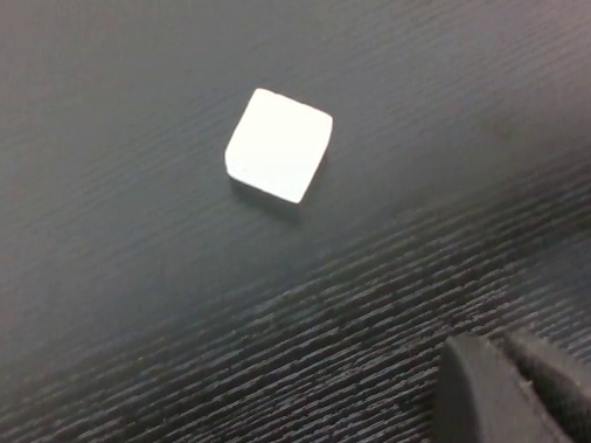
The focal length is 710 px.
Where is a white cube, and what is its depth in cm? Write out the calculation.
Pixel: (279, 145)
Opposite edges: (257, 188), (298, 102)
Apparent span = sqrt((298 - 257)^2 + (188 - 102)^2) = 95 px
Actual span ≈ 4.2 cm
Depth = focal length * actual span / apparent span = 710 * 4.2 / 95 = 31.4 cm
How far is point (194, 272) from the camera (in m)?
0.319
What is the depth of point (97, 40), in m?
0.373
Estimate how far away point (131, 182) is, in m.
0.339
